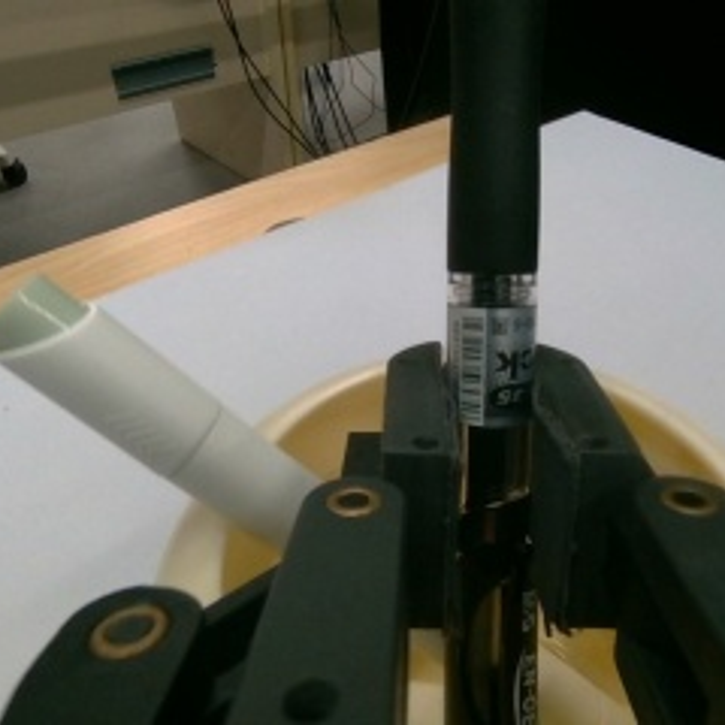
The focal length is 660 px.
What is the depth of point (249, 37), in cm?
139.3
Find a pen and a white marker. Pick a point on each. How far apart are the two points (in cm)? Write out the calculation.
Pen: pixel (493, 182), depth ≈ 8.3 cm
White marker: pixel (125, 397), depth ≈ 8.0 cm
Difference in the image plane ≈ 5.3 cm
Depth difference = 8.3 - 8.0 = 0.3 cm
Straight-line distance = √(difference in the image plane² + depth difference²) = √(5.3² + 0.3²) = 5.3 cm
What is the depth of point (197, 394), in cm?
8.6
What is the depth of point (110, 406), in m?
0.080
